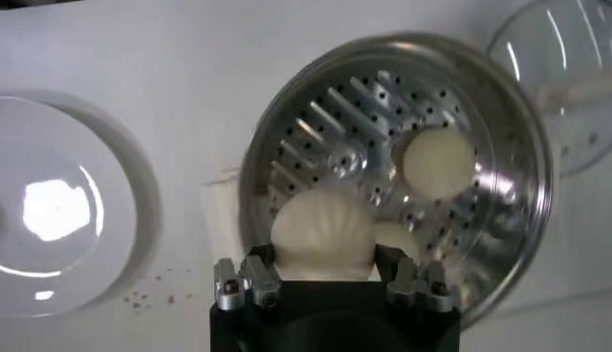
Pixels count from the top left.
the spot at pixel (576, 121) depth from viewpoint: 0.527 meters
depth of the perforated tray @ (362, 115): 0.340 meters
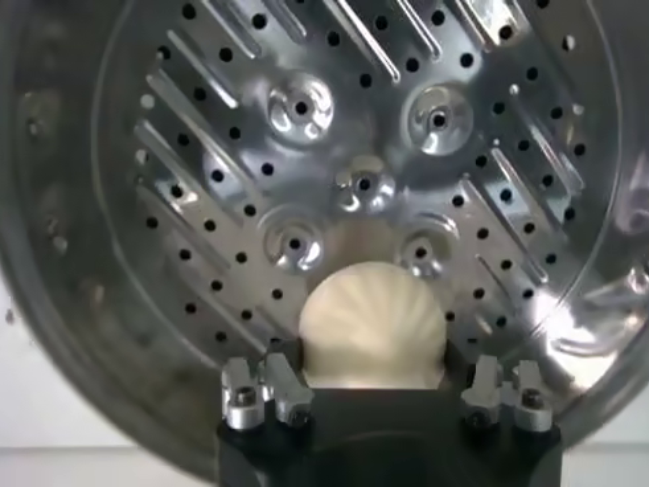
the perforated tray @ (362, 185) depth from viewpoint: 0.237 meters
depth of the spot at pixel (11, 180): 0.176 meters
